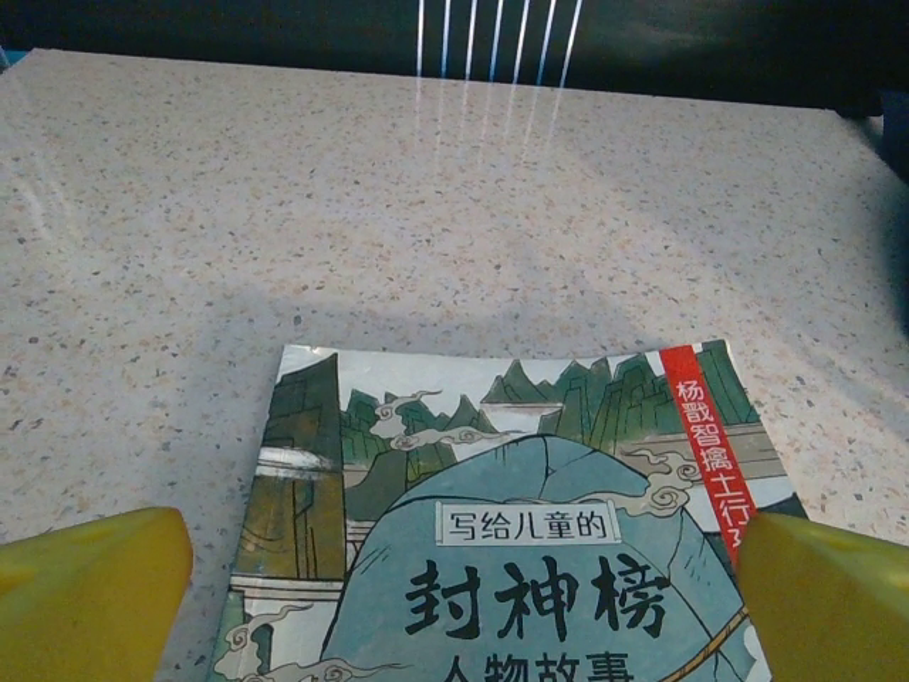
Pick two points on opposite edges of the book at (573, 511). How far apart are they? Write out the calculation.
True span ~ 16.9 cm
Opposite edges: (247, 511), (803, 511)
Apparent span = 803 - 247 = 556 px
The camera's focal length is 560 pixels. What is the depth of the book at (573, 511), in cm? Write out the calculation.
Depth = focal length * true span / apparent span = 560 * 16.9 / 556 = 17.0 cm
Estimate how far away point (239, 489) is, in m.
0.178
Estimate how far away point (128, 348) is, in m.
0.212
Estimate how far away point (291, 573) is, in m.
0.157
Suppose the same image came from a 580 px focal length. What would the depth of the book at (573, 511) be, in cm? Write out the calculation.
Depth = focal length * true span / apparent span = 580 * 16.9 / 556 = 17.6 cm
